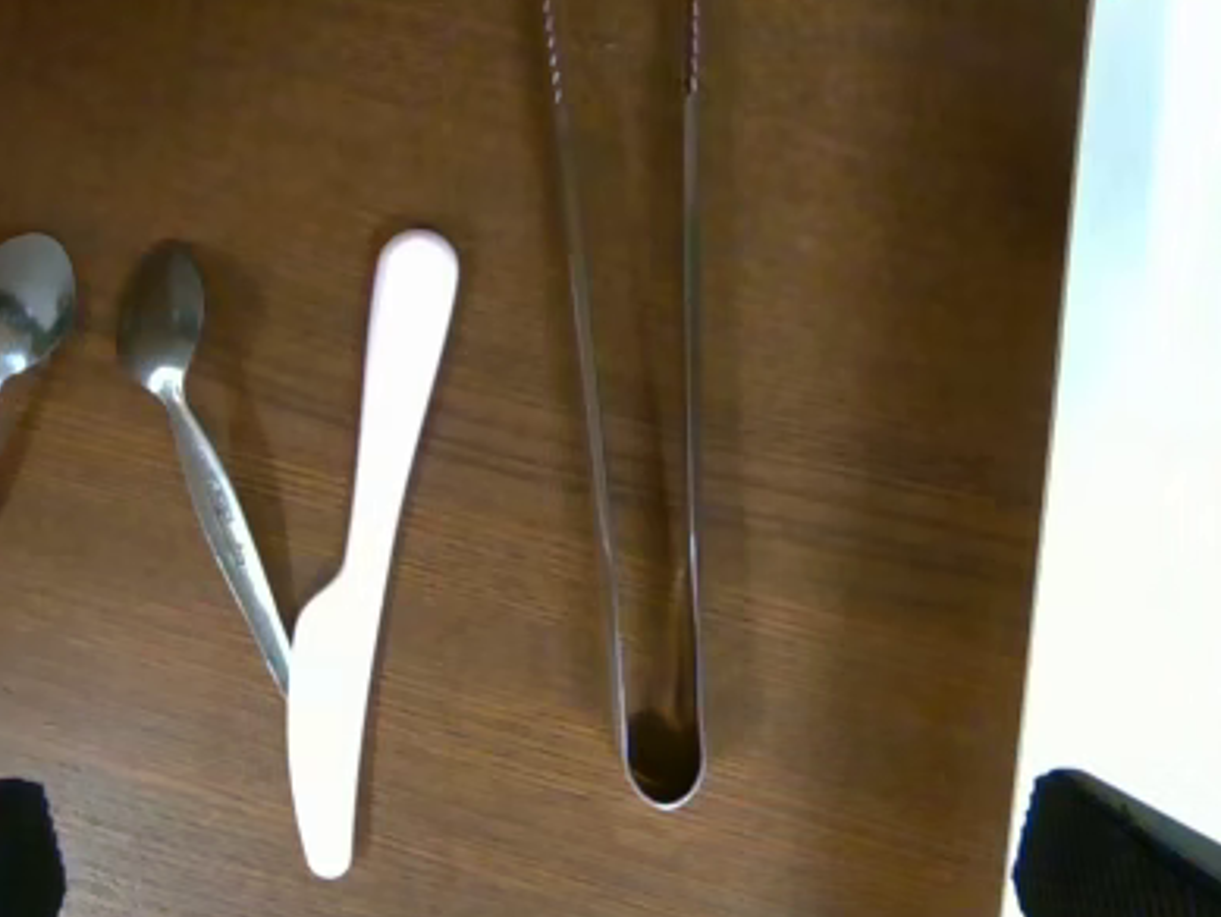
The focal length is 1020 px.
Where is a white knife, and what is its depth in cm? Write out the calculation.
Position in the image: (337, 629)
Endpoints: (304, 845), (418, 230)
Size in pixels = sqrt((418 - 304)^2 + (845 - 230)^2) = 625 px
True size ≈ 17.0 cm
Distance = focal length * true size / size in pixels = 1020 * 17.0 / 625 = 27.7 cm
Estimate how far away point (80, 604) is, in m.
0.283
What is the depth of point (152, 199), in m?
0.286
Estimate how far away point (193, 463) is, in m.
0.282
